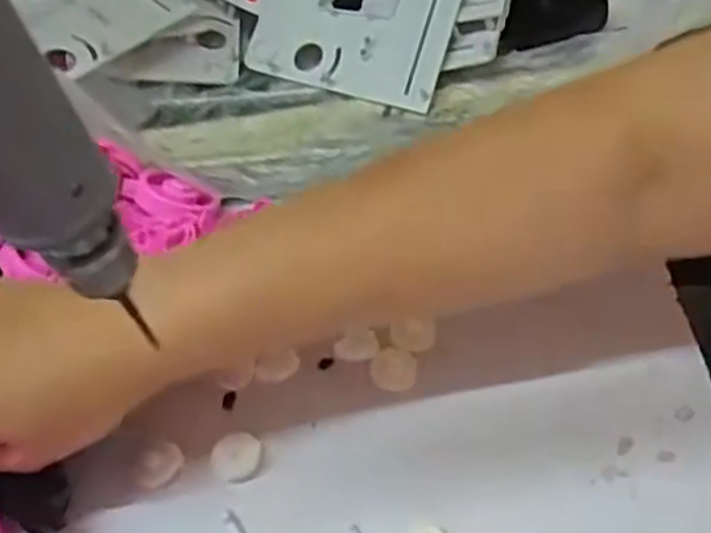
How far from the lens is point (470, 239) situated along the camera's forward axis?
13.34 inches

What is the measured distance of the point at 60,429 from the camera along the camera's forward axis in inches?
13.73

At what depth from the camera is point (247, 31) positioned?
61.0 centimetres

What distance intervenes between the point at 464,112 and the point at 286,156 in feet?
0.379

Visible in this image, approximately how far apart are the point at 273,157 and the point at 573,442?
0.258 m

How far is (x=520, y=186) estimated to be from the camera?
32.3 cm

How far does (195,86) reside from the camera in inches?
23.11

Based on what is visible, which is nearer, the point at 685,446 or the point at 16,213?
the point at 16,213

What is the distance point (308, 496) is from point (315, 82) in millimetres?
290

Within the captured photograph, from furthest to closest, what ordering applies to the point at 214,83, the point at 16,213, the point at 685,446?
the point at 214,83 → the point at 685,446 → the point at 16,213

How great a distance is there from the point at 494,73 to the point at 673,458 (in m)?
0.273

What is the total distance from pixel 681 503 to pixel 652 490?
13mm

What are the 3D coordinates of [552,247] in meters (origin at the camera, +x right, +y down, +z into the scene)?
(0.080, -0.008, 0.336)

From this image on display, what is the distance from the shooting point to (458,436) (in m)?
0.399

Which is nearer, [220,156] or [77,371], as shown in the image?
[77,371]

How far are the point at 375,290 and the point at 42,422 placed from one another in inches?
5.60

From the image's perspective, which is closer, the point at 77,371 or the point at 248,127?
the point at 77,371

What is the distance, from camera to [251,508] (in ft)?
1.278

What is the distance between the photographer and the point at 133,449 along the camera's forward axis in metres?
0.408

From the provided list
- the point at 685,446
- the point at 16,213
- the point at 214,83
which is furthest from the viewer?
the point at 214,83

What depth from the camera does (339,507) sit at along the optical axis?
383 mm

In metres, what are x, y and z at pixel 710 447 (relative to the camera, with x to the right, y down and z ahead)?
(0.162, 0.083, 0.373)

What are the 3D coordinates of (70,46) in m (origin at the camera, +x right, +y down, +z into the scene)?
(-0.184, -0.143, 0.557)
